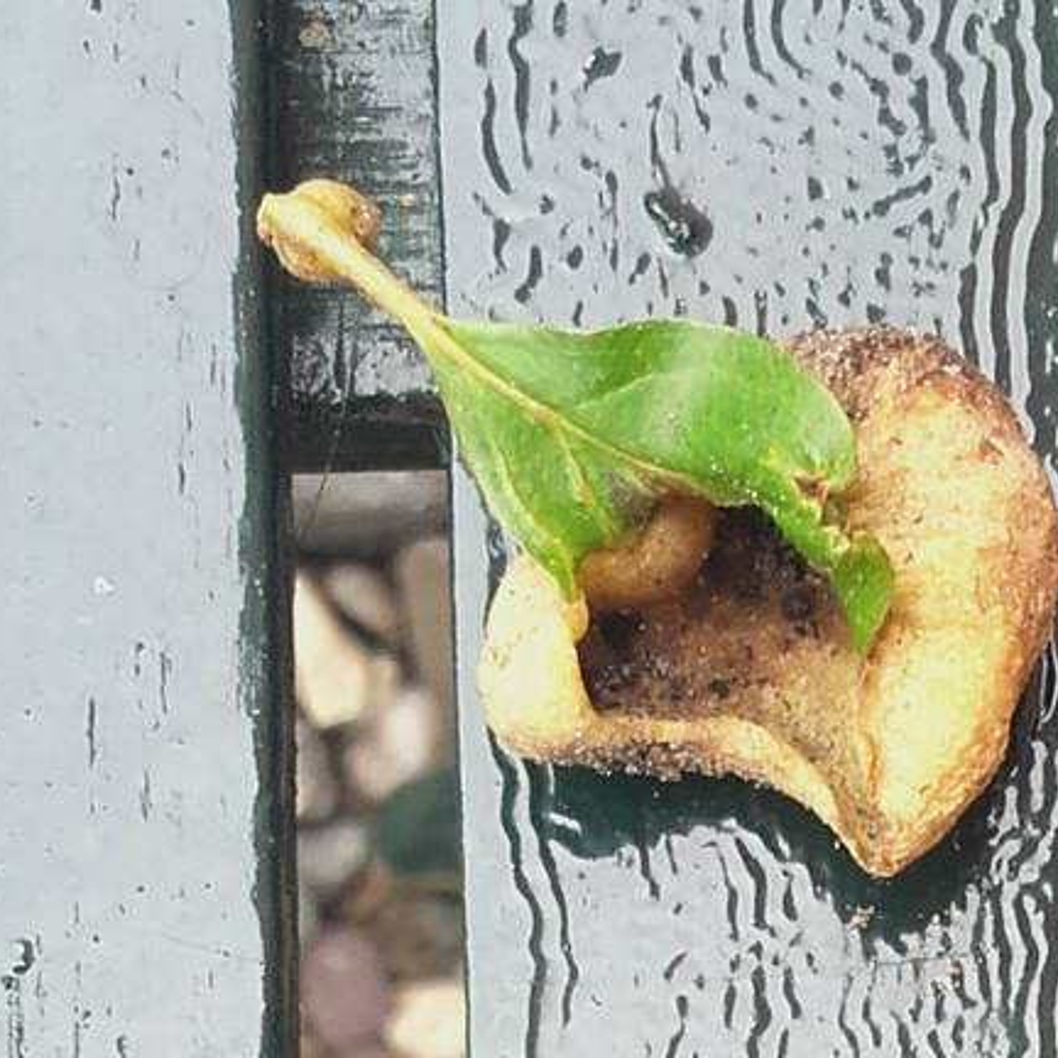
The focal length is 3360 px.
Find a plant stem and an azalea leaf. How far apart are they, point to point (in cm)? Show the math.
Plant stem: pixel (339, 248), depth ≈ 25.9 cm
Azalea leaf: pixel (613, 417), depth ≈ 26.0 cm
Offset in the image plane ≈ 2.5 cm
Depth offset = 26.0 − 25.9 = 0.1 cm
Distance = √(offset in the image plane² + depth offset²) = √(2.5² + 0.1²) = 2.5 cm
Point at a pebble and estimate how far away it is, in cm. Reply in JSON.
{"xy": [427, 613], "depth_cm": 46.7}
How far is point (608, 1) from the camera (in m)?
0.304
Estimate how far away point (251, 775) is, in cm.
29.4
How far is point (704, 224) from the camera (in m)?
0.302
